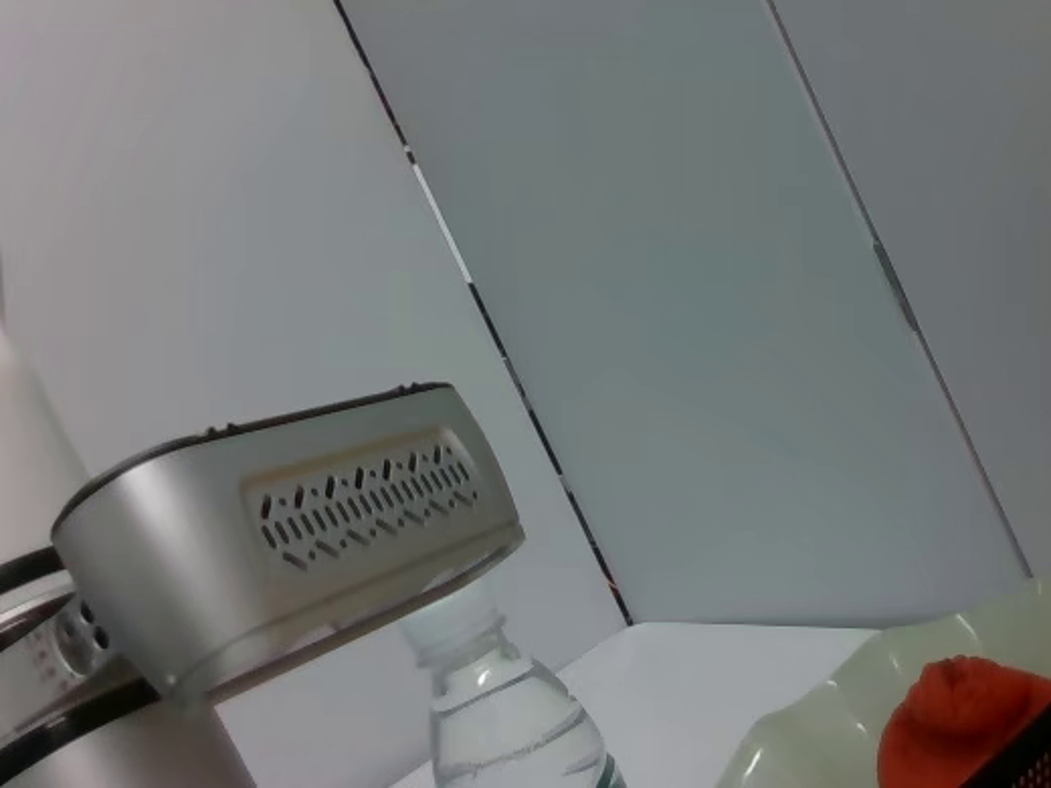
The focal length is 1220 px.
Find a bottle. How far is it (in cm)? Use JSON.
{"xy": [510, 728], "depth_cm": 41.1}
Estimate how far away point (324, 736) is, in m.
0.84
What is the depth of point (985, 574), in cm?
64.4
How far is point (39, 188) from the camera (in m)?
0.81
